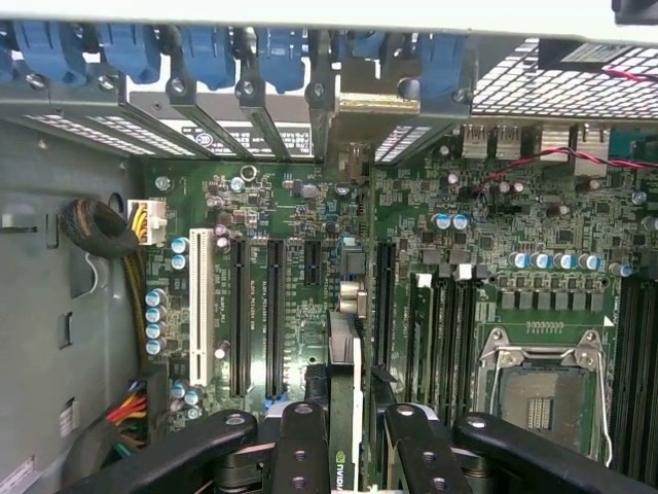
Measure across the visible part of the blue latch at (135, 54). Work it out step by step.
True size ≈ 1.4 cm
Opposite edges: (105, 54), (160, 54)
Size in the image = 160 - 105 = 55 px
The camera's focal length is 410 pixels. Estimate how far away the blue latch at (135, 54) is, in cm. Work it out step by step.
Distance = focal length × true size / size in the image = 410 × 1.4 / 55 = 10.4 cm
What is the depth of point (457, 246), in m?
0.23
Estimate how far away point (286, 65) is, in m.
0.11
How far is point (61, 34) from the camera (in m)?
0.10
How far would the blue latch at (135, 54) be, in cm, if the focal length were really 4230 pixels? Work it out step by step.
Distance = focal length × true size / size in the image = 4230 × 1.4 / 55 = 107.7 cm
